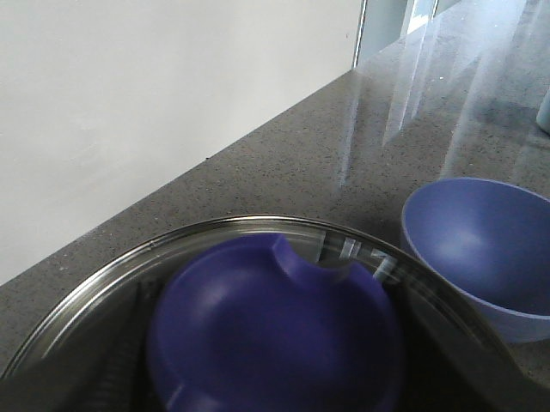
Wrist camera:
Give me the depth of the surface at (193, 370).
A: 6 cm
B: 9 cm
B
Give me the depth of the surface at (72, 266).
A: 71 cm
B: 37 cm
B
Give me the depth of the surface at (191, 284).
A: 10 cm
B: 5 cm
A
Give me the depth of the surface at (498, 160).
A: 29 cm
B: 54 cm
B
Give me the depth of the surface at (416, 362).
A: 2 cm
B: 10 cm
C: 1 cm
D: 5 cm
B
